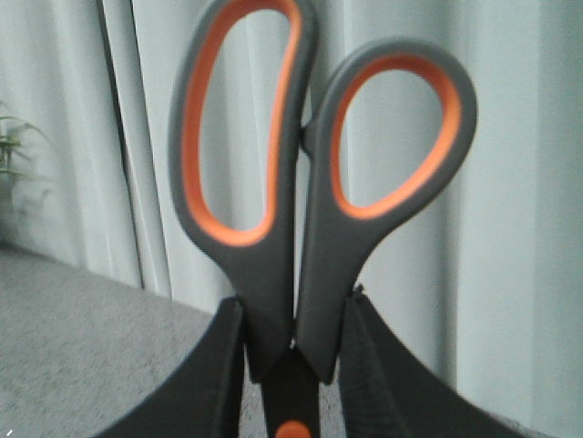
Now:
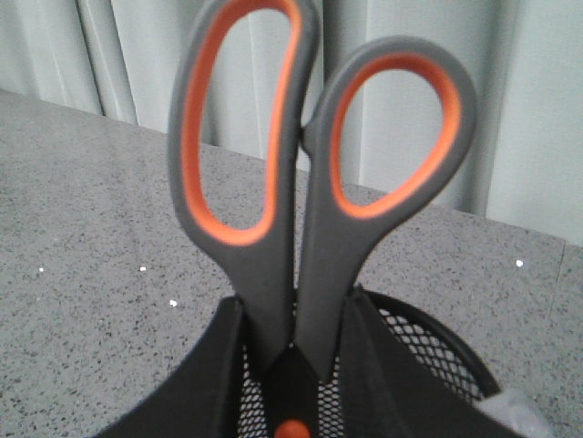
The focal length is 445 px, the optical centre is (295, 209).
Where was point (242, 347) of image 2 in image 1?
on the gripper
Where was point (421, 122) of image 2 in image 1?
[401, 319]
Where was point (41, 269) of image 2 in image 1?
out of view
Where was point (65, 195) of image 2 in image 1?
[120, 378]
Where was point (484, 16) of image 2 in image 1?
[438, 247]
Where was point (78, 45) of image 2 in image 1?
[130, 235]
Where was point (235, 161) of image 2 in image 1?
hidden
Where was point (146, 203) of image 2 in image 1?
hidden
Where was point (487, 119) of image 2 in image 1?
[451, 318]
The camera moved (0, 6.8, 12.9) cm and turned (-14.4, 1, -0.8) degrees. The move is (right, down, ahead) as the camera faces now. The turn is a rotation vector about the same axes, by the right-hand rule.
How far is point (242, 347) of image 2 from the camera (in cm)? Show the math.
Same point in image 1: it moves with the camera, so can't triangulate
Estimated depth ≈ 9.8 cm
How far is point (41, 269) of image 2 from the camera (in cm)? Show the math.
Same point in image 1: out of view, so can't triangulate
Estimated depth ≈ 31.4 cm
